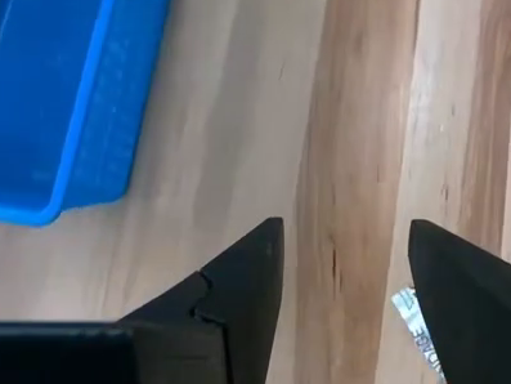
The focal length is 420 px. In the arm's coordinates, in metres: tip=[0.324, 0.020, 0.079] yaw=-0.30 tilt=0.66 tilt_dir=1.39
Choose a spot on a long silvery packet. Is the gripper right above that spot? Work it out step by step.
Long silvery packet: pixel (403, 299)
Where the gripper would land: (351, 267)
Offset right in the picture ≈ 0.021 m
Offset up in the picture ≈ -0.012 m
Picture right, in the arm's axes = (cos(yaw), sin(yaw)) = (cos(-0.30), sin(-0.30)) = (0.955, -0.296)
Picture up, in the arm's axes = (-sin(yaw), cos(yaw)) = (0.296, 0.955)
Move = offset right × picture right + offset up × picture up = 0.021 × (0.955, -0.296) + (-0.012) × (0.296, 0.955) = (0.017, -0.018) m
Goal = tip + move = (0.324, 0.020) + (0.017, -0.018) = (0.341, 0.002) m
Length of the move = √(0.017² + (-0.018)²) = 0.025 m
Lined up (within 0.02 m)? 0.025 ≥ 0.02, so no
